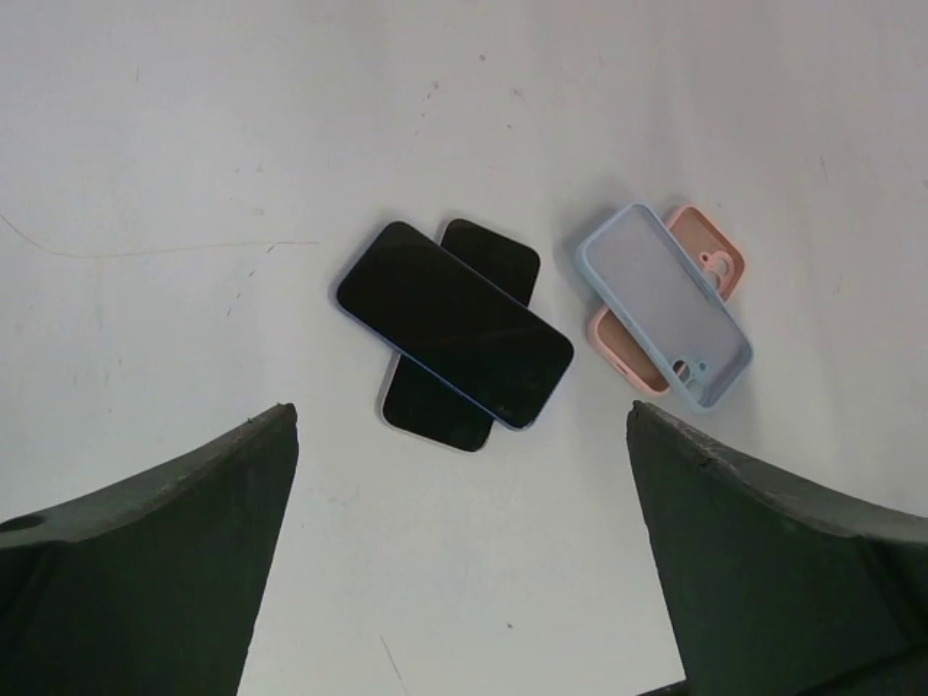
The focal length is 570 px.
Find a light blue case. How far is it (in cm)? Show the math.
Position in the image: (648, 282)
Opposite edges: (604, 225), (731, 385)
Size in the image = √((731 − 604)² + (385 − 225)²) = 204 px
Actual size ≈ 15.5 cm
Depth = focal length × actual size ÷ size in the image = 570 × 15.5 ÷ 204 = 43.3 cm
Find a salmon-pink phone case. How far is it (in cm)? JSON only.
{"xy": [714, 253], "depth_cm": 45.5}
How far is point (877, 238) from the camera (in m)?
0.530
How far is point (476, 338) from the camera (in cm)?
35.7
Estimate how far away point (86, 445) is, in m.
0.290
